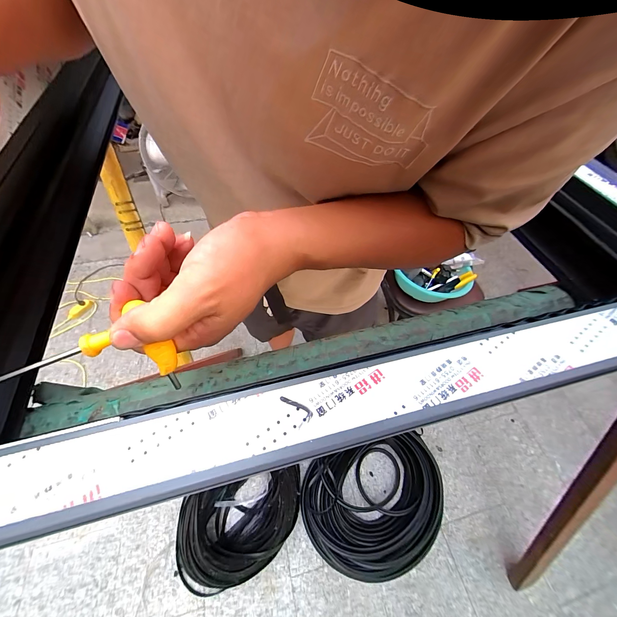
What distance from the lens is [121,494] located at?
0.128 m

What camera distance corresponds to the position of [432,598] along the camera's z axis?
98.5 cm

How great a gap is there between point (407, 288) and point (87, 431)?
114.5cm

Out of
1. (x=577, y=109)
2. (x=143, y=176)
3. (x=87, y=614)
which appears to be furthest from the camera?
(x=143, y=176)

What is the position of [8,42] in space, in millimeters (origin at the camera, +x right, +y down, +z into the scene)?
(-239, -212, 211)

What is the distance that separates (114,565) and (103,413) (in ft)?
4.209

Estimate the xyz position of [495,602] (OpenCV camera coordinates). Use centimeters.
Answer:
(70.4, 110.6, 99.5)

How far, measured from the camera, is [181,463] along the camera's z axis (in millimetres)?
135

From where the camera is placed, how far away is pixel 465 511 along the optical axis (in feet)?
3.763

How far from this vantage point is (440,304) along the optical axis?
3.445ft

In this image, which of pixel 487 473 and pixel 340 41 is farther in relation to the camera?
pixel 487 473

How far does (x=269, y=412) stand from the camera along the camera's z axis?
0.149 m

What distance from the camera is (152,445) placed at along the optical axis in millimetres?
139

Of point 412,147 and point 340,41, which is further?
point 412,147

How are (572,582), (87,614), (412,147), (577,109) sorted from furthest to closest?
(572,582) > (87,614) > (412,147) > (577,109)

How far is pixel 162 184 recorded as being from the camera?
77.45 inches

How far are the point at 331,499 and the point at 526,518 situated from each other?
869mm

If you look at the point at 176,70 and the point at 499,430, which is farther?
the point at 499,430

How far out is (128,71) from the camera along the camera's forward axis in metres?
0.223

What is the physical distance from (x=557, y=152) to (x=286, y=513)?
4.006 feet

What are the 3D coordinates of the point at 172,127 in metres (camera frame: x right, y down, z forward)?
(-0.126, -0.167, 0.244)

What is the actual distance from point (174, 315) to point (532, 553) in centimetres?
133.0

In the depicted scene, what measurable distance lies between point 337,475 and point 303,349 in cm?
105.3
